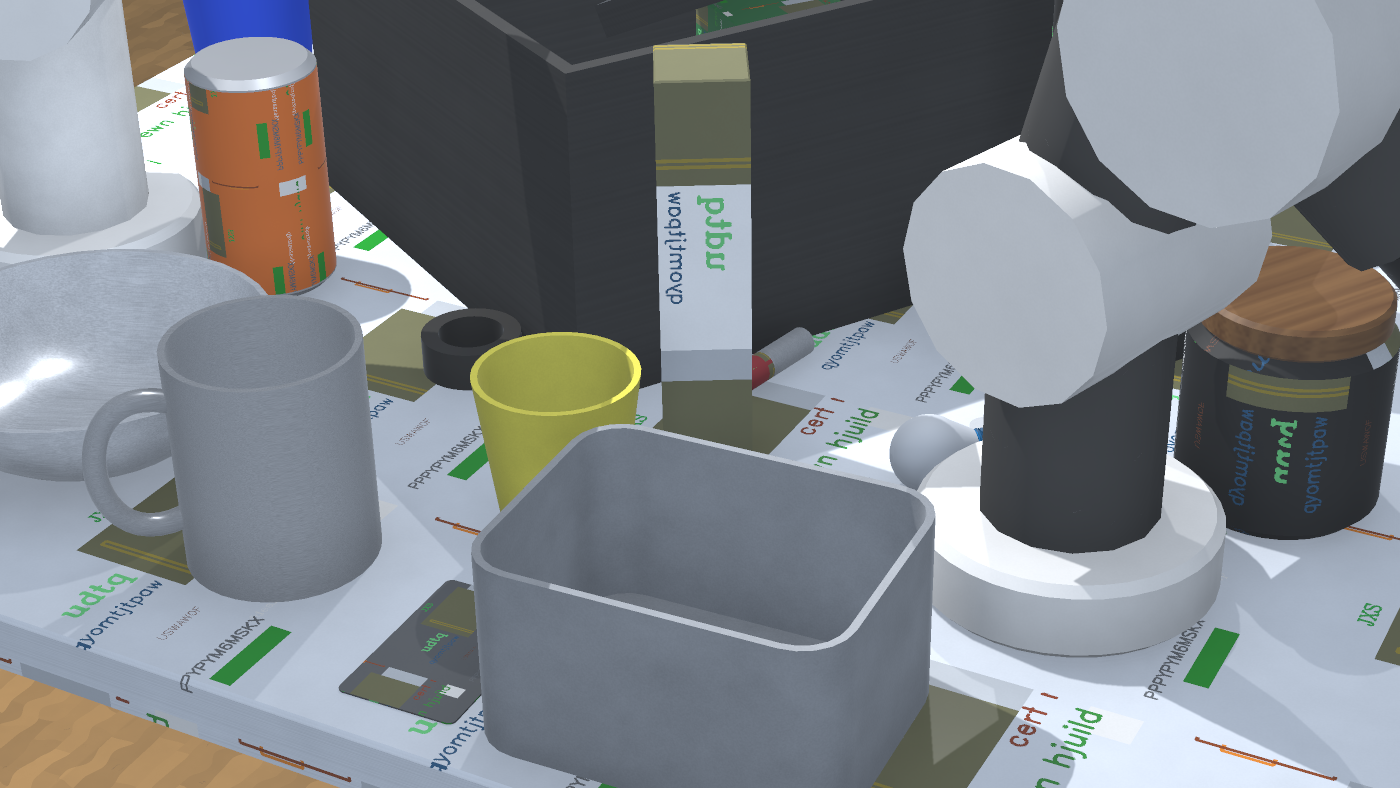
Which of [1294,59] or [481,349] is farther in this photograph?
[481,349]

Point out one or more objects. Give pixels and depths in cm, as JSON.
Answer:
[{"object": "mug", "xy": [258, 449], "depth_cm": 98.7}]

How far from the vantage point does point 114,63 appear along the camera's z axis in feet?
4.035

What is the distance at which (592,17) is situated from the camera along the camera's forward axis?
1423 millimetres

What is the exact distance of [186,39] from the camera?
350.9 cm

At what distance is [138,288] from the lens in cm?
119.4

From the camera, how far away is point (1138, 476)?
3.196 ft

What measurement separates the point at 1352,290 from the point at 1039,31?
0.250 m

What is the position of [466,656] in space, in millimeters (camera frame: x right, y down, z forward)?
(-94, 106, 987)

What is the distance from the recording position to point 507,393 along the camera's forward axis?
1.054 metres

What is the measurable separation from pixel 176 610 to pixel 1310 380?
480 mm

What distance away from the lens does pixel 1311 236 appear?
1307 mm

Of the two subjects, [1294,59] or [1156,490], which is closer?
[1294,59]

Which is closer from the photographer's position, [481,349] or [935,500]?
[935,500]

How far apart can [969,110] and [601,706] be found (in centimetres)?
43.7

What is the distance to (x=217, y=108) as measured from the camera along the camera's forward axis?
3.959 ft

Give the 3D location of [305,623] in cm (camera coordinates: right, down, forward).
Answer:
(-16.3, 9.5, 101.0)

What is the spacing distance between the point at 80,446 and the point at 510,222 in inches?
9.37
